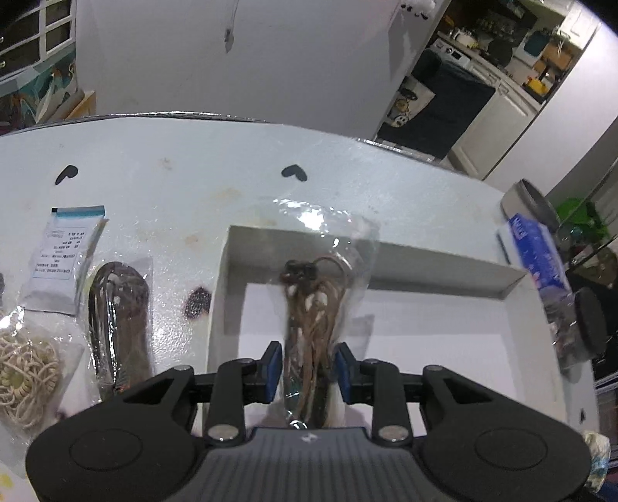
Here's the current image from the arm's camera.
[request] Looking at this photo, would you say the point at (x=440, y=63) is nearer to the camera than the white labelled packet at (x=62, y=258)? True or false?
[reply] False.
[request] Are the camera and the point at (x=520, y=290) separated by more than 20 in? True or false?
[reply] False.
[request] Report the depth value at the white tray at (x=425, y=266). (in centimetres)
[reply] Estimated at 23.3 cm.
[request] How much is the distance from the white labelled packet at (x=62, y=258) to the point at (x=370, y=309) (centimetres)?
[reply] I'd say 26.1 cm.
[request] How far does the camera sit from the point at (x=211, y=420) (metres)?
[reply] 0.065 m.
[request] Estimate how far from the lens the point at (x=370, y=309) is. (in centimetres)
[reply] 23.2 cm from the camera.
